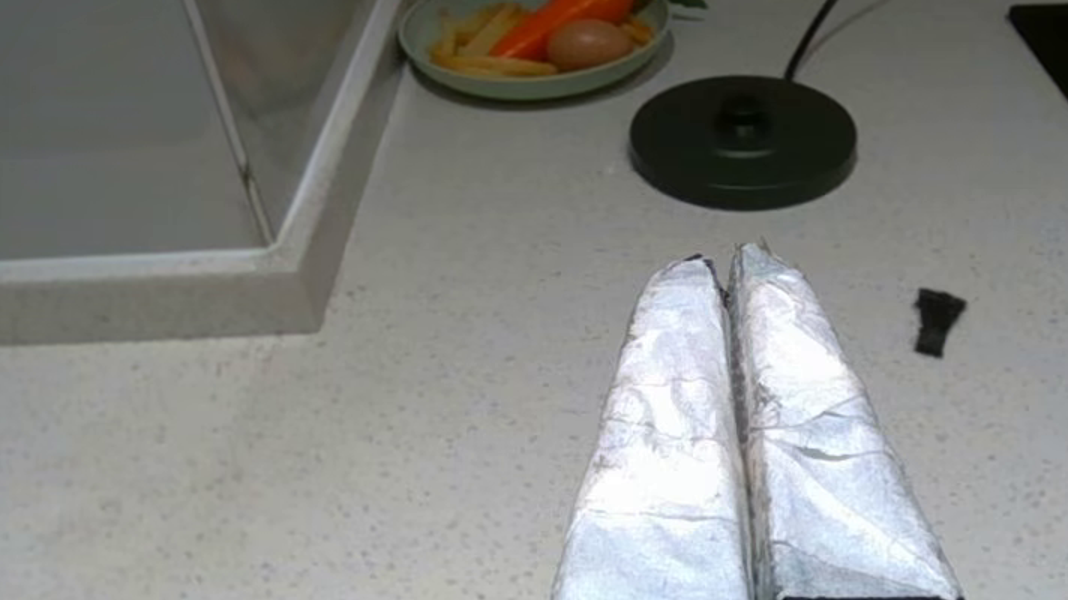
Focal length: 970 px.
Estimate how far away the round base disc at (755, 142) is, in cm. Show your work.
Real size ≈ 14.0 cm
Endpoints: (630, 142), (855, 142)
Apparent size = 855 - 630 = 225 px
Distance from the camera = focal length * real size / apparent size = 970 * 14.0 / 225 = 60.4 cm
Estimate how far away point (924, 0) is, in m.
0.772
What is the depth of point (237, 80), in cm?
44.6
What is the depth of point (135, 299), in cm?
48.8
